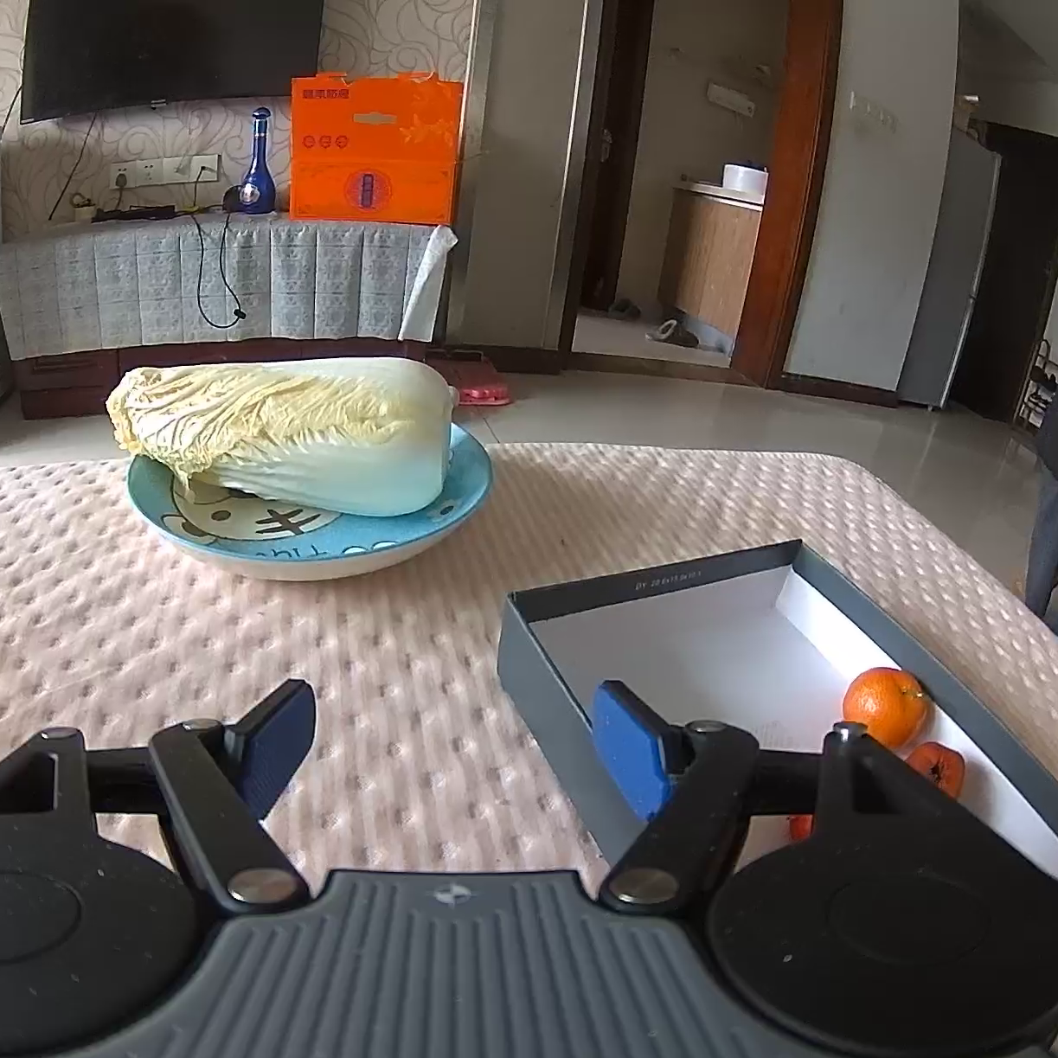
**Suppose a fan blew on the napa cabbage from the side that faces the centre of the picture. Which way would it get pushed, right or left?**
left

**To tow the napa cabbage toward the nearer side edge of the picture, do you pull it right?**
no

